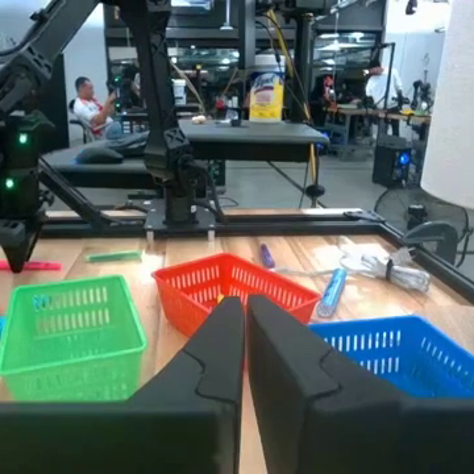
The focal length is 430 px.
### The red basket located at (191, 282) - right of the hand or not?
nope

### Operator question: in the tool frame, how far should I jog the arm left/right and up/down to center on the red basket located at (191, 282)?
0.025 m to the left; 0.166 m down

